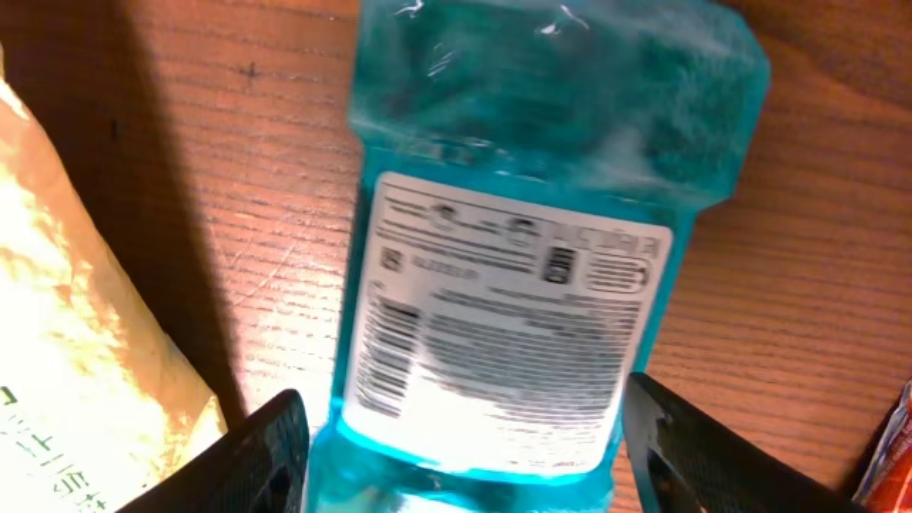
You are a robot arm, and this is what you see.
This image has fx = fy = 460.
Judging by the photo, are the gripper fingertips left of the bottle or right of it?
left

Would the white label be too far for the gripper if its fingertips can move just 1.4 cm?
yes

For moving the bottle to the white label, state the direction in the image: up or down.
down

